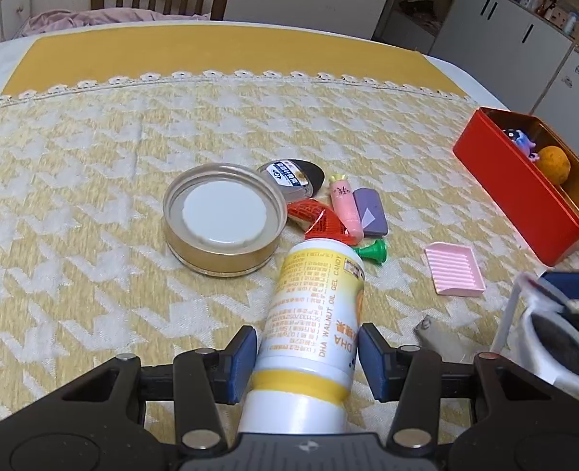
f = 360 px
Camera-to-surface at [530, 389] range? 0.066 metres.
Kindly provide the distance between the surface at [572, 171] and the candy bottle at [311, 311]. 0.469 metres.
Compare the surface at [140, 46] with the candy bottle at [311, 311]: which one is closer to the camera? The candy bottle at [311, 311].
Which has more distance from the camera: the surface at [494, 321] or the surface at [524, 158]? The surface at [524, 158].
If you stretched a string from the surface at [530, 389] straight to the surface at [494, 321], how long would it be? 0.198 metres.
